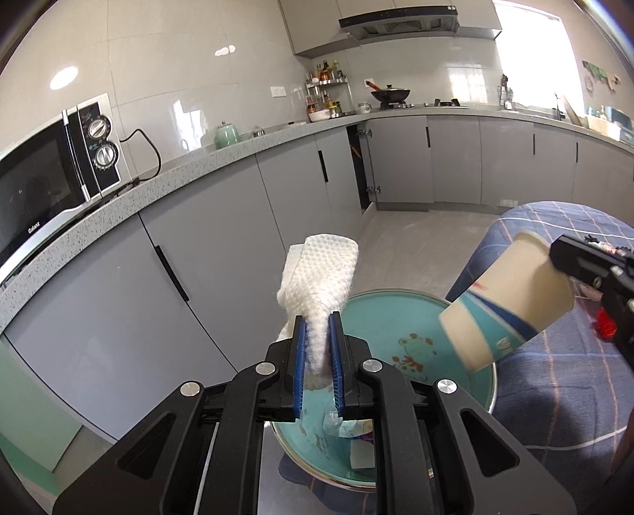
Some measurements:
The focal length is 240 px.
For this image, determine the depth of the surface at 414,320. Answer in a sentence.
Answer: It's about 11.1 in away.
Are the camera and the surface at 130,114 more than 10 in apart? Yes or no?
Answer: yes
closest to cam between the surface at 449,386 and the surface at 484,139? Answer in a sentence.
Answer: The surface at 449,386 is nearer.
Looking at this photo, what's the depth of the surface at 442,269? Tell me briefly.
Answer: Roughly 45.8 in.
Could you estimate how far the surface at 428,131 is from the camera? Tell me briefly.
Answer: Estimated at 53.6 in.
Can you tell how far the surface at 322,105 is from the camera? Tell me briefly.
Answer: Around 74.6 in.
